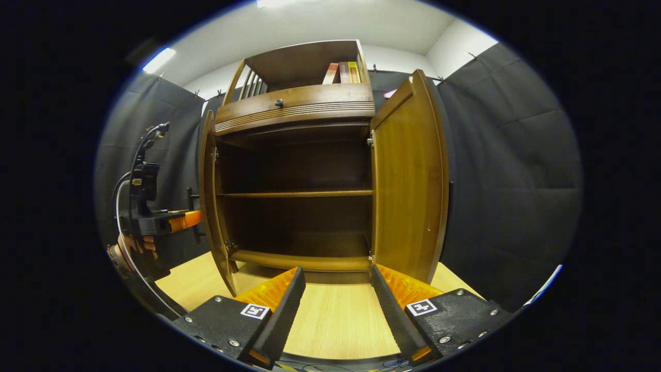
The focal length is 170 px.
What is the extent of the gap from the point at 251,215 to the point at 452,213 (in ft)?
4.219

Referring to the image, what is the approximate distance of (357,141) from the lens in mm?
799

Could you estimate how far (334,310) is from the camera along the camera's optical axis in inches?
15.23

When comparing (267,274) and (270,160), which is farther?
(270,160)

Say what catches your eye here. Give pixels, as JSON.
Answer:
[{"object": "pale wooden floor", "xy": [335, 325]}]

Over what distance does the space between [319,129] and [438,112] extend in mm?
427

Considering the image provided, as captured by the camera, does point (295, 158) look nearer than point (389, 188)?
No

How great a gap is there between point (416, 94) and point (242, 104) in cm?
57.1

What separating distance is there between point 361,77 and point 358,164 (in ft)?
1.632

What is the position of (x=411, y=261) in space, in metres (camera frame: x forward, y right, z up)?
(0.226, 0.130, -0.133)

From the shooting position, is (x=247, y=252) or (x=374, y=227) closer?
(x=374, y=227)

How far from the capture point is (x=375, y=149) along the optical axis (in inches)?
16.99

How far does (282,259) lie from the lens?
0.568m

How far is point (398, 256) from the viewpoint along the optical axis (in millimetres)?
286

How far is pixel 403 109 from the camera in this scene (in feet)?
0.752

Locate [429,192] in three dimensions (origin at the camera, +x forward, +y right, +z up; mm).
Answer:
(181, 122, -3)

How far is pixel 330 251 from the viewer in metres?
0.641

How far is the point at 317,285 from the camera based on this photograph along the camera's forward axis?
540 millimetres
